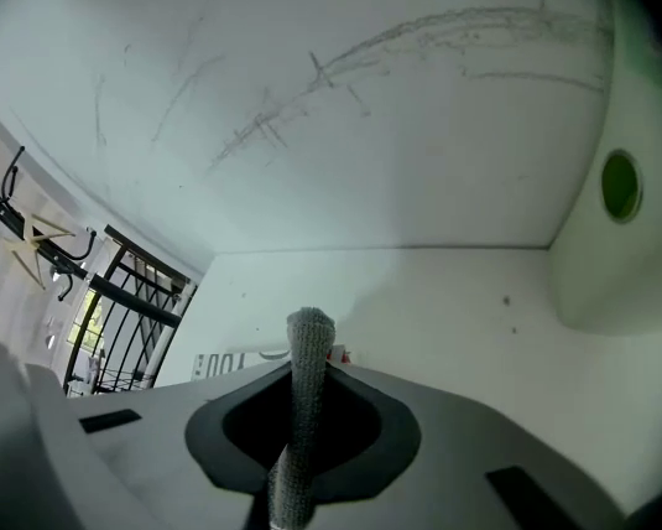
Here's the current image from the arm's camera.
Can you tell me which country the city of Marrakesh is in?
Morocco

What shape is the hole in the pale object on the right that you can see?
The hole is round, looking slightly oval from this angle.

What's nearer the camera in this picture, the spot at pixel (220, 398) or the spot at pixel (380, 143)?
spot at pixel (220, 398)

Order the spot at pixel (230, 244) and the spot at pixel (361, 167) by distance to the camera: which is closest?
spot at pixel (361, 167)

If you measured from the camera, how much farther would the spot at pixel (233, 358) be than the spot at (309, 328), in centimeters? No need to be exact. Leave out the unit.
5

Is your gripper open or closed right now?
My gripper looks closed.

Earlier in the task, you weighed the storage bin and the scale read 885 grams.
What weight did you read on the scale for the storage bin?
885 grams

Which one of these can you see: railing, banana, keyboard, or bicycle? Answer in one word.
Railing

